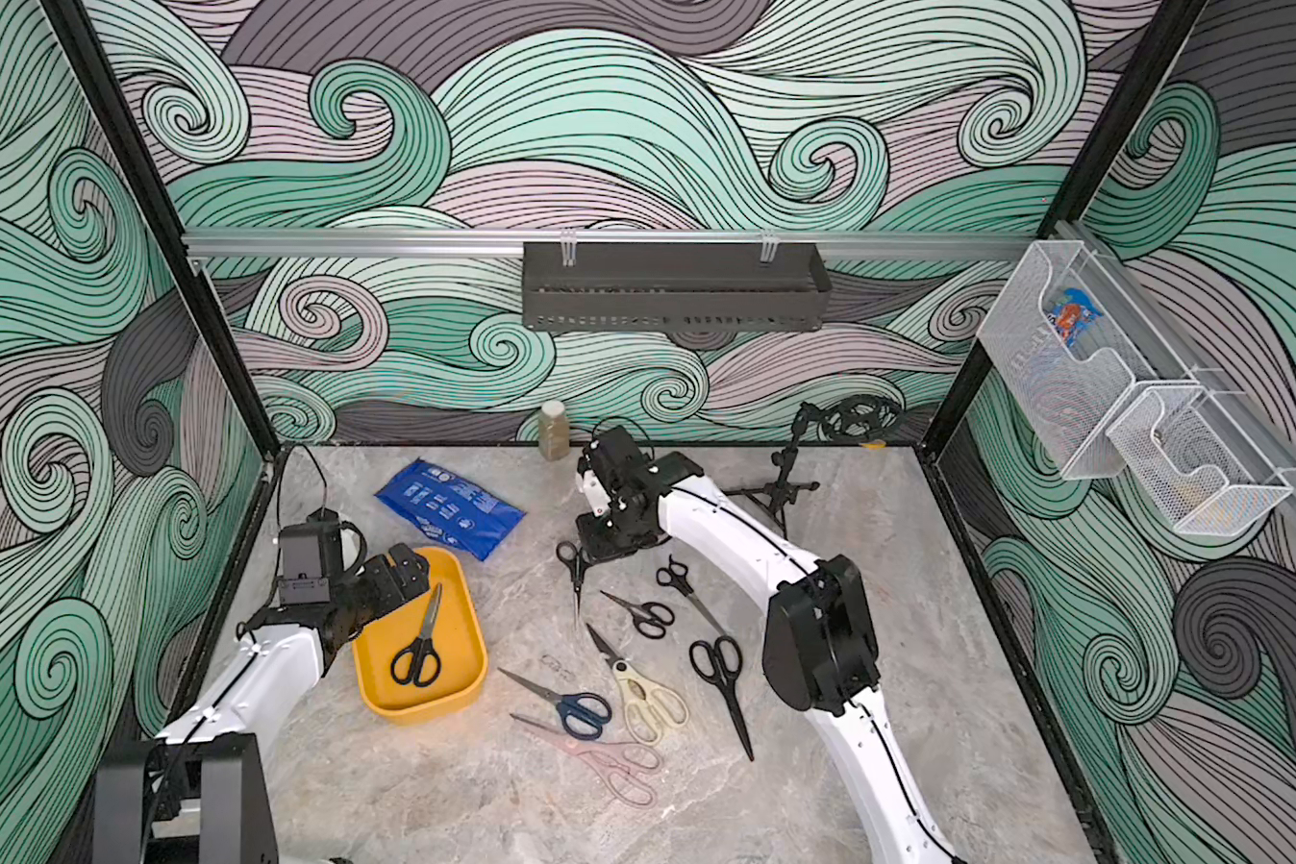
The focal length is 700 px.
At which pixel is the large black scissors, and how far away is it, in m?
(718, 662), 0.968 m
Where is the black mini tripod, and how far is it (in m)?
(858, 420), 0.932 m
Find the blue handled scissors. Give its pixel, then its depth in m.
(583, 714), 0.911 m
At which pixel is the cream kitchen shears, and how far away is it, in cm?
(647, 704), 92.0 cm
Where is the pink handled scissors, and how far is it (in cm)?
(625, 766), 87.1 cm
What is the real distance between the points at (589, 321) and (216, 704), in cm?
74.6
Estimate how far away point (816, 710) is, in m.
0.65
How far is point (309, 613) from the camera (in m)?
0.65
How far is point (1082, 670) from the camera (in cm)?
92.4
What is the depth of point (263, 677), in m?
0.55
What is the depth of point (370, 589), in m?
0.81
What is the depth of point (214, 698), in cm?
51.2
